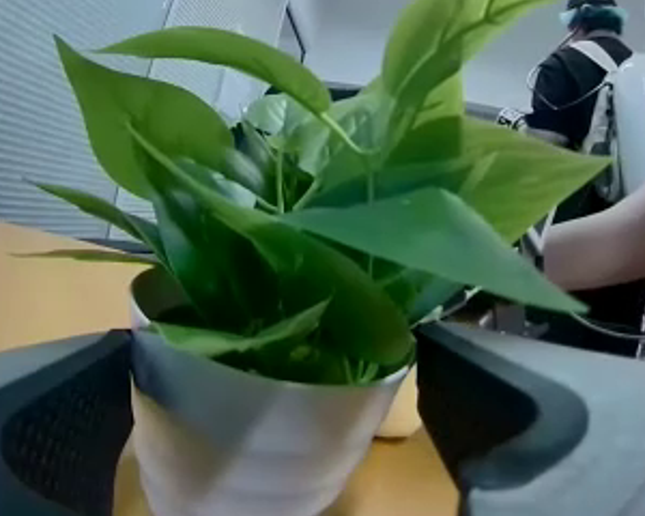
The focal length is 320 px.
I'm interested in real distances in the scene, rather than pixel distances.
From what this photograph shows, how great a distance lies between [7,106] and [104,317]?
68.8 cm

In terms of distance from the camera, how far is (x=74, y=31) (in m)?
0.567

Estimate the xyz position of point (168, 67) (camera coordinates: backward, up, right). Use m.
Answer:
(-0.989, 0.701, -0.578)

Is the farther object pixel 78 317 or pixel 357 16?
pixel 357 16

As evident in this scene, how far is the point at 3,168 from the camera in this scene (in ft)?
1.767

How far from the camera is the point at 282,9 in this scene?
1857 millimetres

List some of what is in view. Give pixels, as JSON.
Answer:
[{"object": "flower pot", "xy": [237, 459]}]

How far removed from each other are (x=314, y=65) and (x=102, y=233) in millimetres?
2738

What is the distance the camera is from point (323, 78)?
2.814 m

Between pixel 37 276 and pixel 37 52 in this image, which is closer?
pixel 37 276

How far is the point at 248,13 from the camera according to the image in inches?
56.23

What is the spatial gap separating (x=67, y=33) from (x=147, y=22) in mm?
341

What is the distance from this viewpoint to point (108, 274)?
36.2 centimetres

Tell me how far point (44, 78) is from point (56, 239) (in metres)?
0.526

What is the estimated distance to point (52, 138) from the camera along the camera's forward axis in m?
0.649

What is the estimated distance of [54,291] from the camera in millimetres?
266

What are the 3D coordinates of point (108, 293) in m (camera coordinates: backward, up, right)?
(-0.314, -0.049, -0.228)
